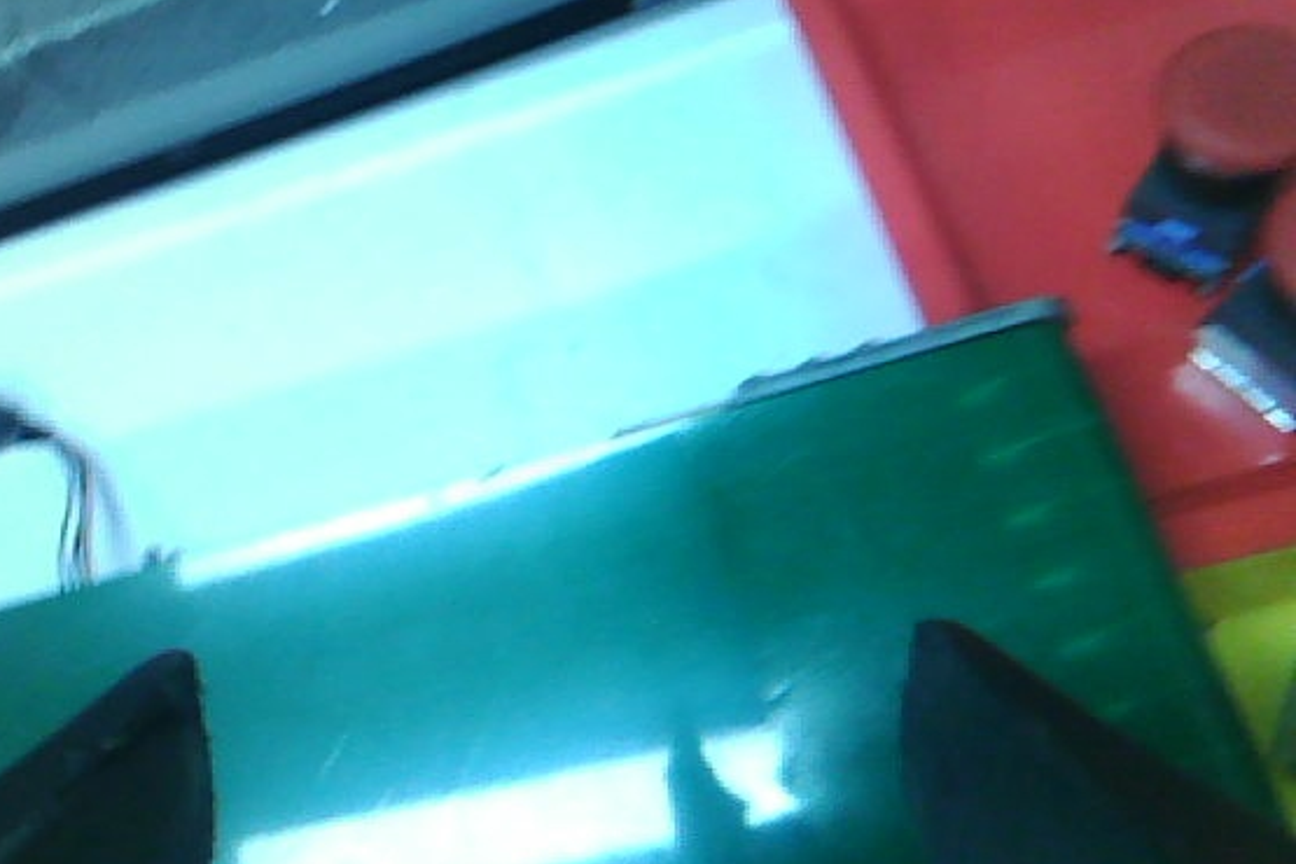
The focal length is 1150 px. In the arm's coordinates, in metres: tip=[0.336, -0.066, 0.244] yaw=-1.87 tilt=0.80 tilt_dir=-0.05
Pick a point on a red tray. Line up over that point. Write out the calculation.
Red tray: pixel (993, 38)
Going straight down, the gripper lands at: (743, 822)
Offset right in the image: about 0.094 m
Offset up in the image: about 0.233 m
Image right, in the arm's axes = (cos(yaw), sin(yaw)) = (cos(-1.87), sin(-1.87)) = (-0.295, -0.956)
Image up, in the arm's axes = (-sin(yaw), cos(yaw)) = (0.956, -0.295)
Move = offset right * image right + offset up * image up = 0.094 * (-0.295, -0.956) + 0.233 * (0.956, -0.295) = (0.195, -0.159) m
Target = tip + move = (0.336, -0.066) + (0.195, -0.159) = (0.531, -0.225) m
Length of the move = sqrt(0.195^2 + (-0.159)^2) = 0.252 m
Lined up before the move (within 0.02 m)? 0.252 >= 0.02, so no
